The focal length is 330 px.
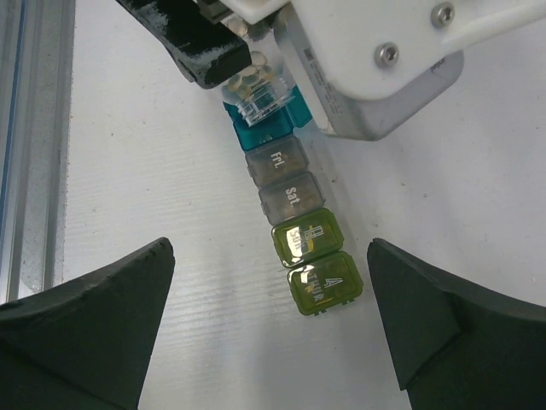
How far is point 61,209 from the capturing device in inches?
10.48

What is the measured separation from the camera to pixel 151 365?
220 millimetres

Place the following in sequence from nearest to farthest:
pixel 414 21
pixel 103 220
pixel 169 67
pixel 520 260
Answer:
pixel 414 21 → pixel 520 260 → pixel 103 220 → pixel 169 67

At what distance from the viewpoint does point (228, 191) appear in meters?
0.248

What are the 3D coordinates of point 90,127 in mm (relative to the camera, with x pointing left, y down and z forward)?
(158, -68, 282)

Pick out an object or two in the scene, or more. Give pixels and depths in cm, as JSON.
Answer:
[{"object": "containers", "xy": [294, 214], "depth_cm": 21.2}]

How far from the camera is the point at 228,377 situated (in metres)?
0.211

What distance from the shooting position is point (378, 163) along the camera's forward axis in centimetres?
23.7

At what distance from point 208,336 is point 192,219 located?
83mm

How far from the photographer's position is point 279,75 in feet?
0.692

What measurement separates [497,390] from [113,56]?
349 millimetres

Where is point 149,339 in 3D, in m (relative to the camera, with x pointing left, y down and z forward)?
(0.046, 0.049, 0.123)

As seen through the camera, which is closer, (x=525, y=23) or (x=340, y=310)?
(x=525, y=23)

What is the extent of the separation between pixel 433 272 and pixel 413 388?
0.037 metres

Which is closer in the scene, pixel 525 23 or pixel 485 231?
pixel 525 23

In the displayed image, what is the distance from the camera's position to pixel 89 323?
0.083m

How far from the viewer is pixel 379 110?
0.284ft
